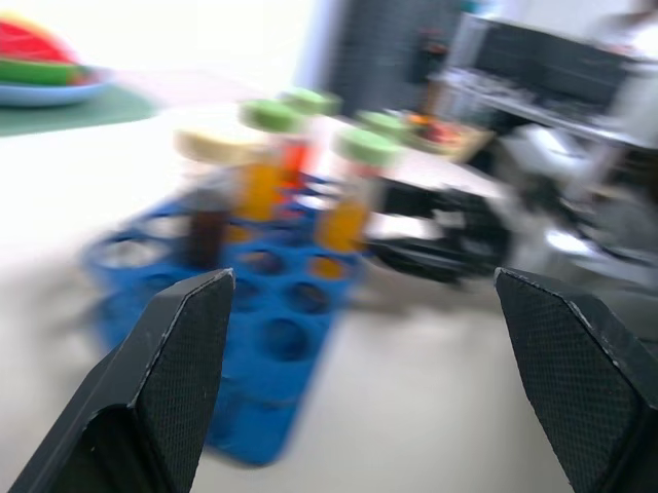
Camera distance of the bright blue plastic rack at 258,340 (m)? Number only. 0.193
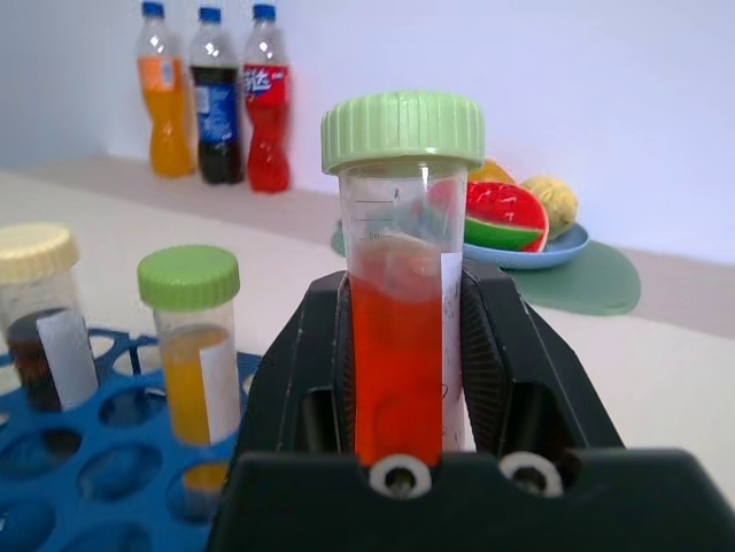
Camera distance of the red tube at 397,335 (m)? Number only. 0.090
